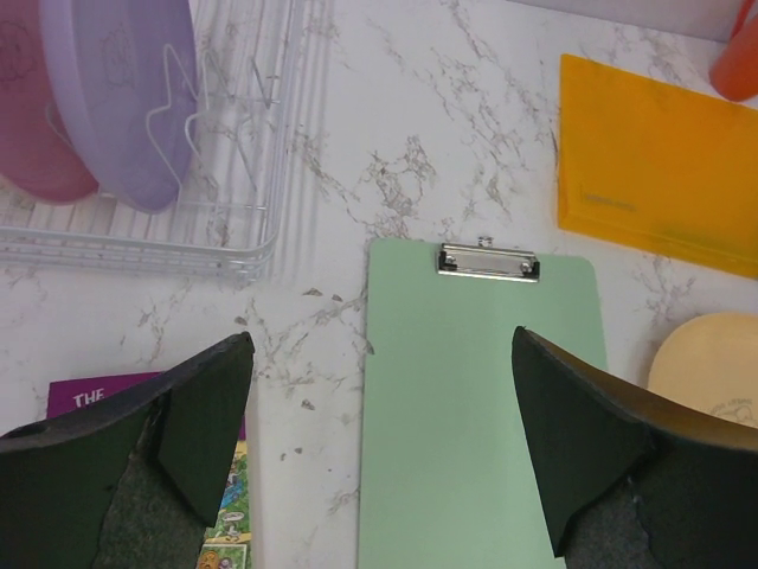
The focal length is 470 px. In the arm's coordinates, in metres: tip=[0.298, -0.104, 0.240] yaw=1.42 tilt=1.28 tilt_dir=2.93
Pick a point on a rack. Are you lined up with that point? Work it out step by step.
Rack: pixel (219, 230)
Spot straight below the gripper: (329, 424)
Offset right in the image ≈ -0.100 m
Offset up in the image ≈ 0.156 m
Image right, in the arm's axes = (cos(yaw), sin(yaw)) = (cos(1.42), sin(1.42)) = (0.150, 0.989)
Image up, in the arm's axes = (-sin(yaw), cos(yaw)) = (-0.989, 0.150)
Move = offset right × image right + offset up × image up = -0.100 × (0.150, 0.989) + 0.156 × (-0.989, 0.150) = (-0.169, -0.075) m
Goal = tip + move = (0.298, -0.104) + (-0.169, -0.075) = (0.129, -0.179) m
Length of the move = √((-0.169)² + (-0.075)²) = 0.185 m
Lined up (within 0.02 m)? 0.185 ≥ 0.02, so no
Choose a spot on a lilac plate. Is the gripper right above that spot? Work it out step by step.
Lilac plate: pixel (103, 44)
Spot straight below the gripper: (329, 424)
Offset right in the image ≈ -0.143 m
Offset up in the image ≈ 0.180 m
Image right, in the arm's axes = (cos(yaw), sin(yaw)) = (cos(1.42), sin(1.42)) = (0.150, 0.989)
Image up, in the arm's axes = (-sin(yaw), cos(yaw)) = (-0.989, 0.150)
Move = offset right × image right + offset up × image up = -0.143 × (0.150, 0.989) + 0.180 × (-0.989, 0.150) = (-0.199, -0.114) m
Goal = tip + move = (0.298, -0.104) + (-0.199, -0.114) = (0.099, -0.218) m
Length of the move = √((-0.199)² + (-0.114)²) = 0.229 m
Lined up (within 0.02 m)? 0.229 ≥ 0.02, so no
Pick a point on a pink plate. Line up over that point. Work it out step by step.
Pink plate: pixel (40, 162)
Spot straight below the gripper: (329, 424)
Offset right in the image ≈ -0.211 m
Offset up in the image ≈ 0.162 m
Image right, in the arm's axes = (cos(yaw), sin(yaw)) = (cos(1.42), sin(1.42)) = (0.150, 0.989)
Image up, in the arm's axes = (-sin(yaw), cos(yaw)) = (-0.989, 0.150)
Move = offset right × image right + offset up × image up = -0.211 × (0.150, 0.989) + 0.162 × (-0.989, 0.150) = (-0.192, -0.184) m
Goal = tip + move = (0.298, -0.104) + (-0.192, -0.184) = (0.106, -0.288) m
Length of the move = √((-0.192)² + (-0.184)²) = 0.266 m
Lined up before the move (within 0.02 m)? 0.266 ≥ 0.02, so no
